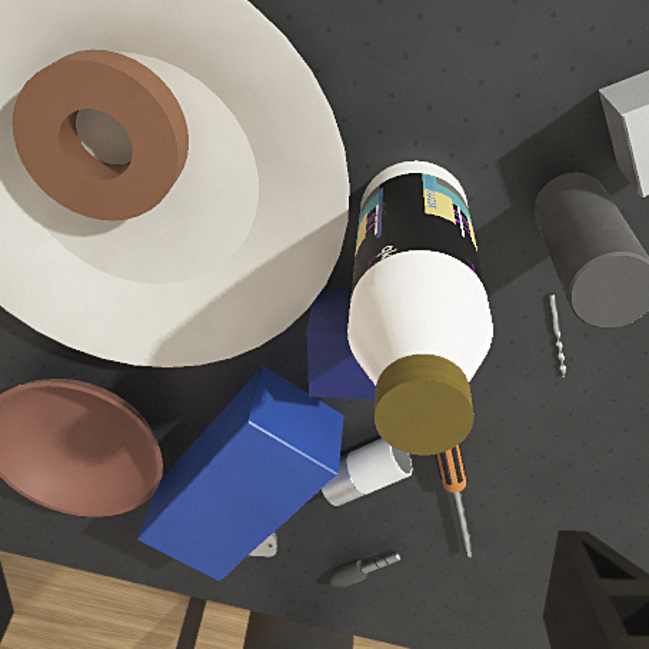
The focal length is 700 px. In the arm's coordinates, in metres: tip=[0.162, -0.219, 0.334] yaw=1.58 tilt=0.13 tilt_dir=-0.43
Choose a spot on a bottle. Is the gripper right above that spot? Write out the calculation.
Bottle: pixel (419, 306)
Spot straight below the gripper: (356, 103)
Offset right in the picture ≈ 0.028 m
Offset up in the picture ≈ -0.032 m
Picture right, in the arm's axes = (cos(yaw), sin(yaw)) = (cos(1.58), sin(1.58)) = (-0.009, 1.000)
Picture up, in the arm's axes = (-sin(yaw), cos(yaw)) = (-1.000, -0.009)
Move = offset right × picture right + offset up × picture up = 0.028 × (-0.009, 1.000) + (-0.032) × (-1.000, -0.009) = (0.032, 0.028) m
Target = tip + move = (0.162, -0.219) + (0.032, 0.028) = (0.194, -0.191) m
Distance to move = √(0.032² + 0.028²) = 0.043 m
Lined up (within 0.02 m)? 0.043 ≥ 0.02, so no
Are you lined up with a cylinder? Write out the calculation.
Cylinder: pixel (595, 252)
Spot straight below the gripper: (356, 103)
Offset right in the picture ≈ 0.094 m
Offset up in the picture ≈ -0.031 m
Picture right, in the arm's axes = (cos(yaw), sin(yaw)) = (cos(1.58), sin(1.58)) = (-0.009, 1.000)
Picture up, in the arm's axes = (-sin(yaw), cos(yaw)) = (-1.000, -0.009)
Move = offset right × picture right + offset up × picture up = 0.094 × (-0.009, 1.000) + (-0.031) × (-1.000, -0.009) = (0.030, 0.094) m
Target = tip + move = (0.162, -0.219) + (0.030, 0.094) = (0.192, -0.125) m
Distance to move = √(0.030² + 0.094²) = 0.099 m
Lined up (within 0.02 m)? 0.099 ≥ 0.02, so no
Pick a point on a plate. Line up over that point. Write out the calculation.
Plate: pixel (222, 209)
Spot straight below the gripper: (356, 103)
Offset right in the picture ≈ -0.063 m
Offset up in the picture ≈ -0.052 m
Picture right, in the arm's axes = (cos(yaw), sin(yaw)) = (cos(1.58), sin(1.58)) = (-0.009, 1.000)
Picture up, in the arm's axes = (-sin(yaw), cos(yaw)) = (-1.000, -0.009)
Move = offset right × picture right + offset up × picture up = -0.063 × (-0.009, 1.000) + (-0.052) × (-1.000, -0.009) = (0.053, -0.063) m
Target = tip + move = (0.162, -0.219) + (0.053, -0.063) = (0.215, -0.282) m
Distance to move = √(0.053² + (-0.063)²) = 0.082 m
Lined up to begin with (within 0.02 m)? 0.082 ≥ 0.02, so no
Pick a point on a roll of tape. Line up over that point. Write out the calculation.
Roll of tape: pixel (69, 157)
Spot straight below the gripper: (356, 103)
Offset right in the picture ≈ -0.126 m
Offset up in the picture ≈ -0.022 m
Picture right, in the arm's axes = (cos(yaw), sin(yaw)) = (cos(1.58), sin(1.58)) = (-0.009, 1.000)
Picture up, in the arm's axes = (-sin(yaw), cos(yaw)) = (-1.000, -0.009)
Move = offset right × picture right + offset up × picture up = -0.126 × (-0.009, 1.000) + (-0.022) × (-1.000, -0.009) = (0.023, -0.126) m
Target = tip + move = (0.162, -0.219) + (0.023, -0.126) = (0.185, -0.345) m
Distance to move = √(0.023² + (-0.126)²) = 0.128 m
Lined up to begin with (within 0.02 m)? 0.128 ≥ 0.02, so no
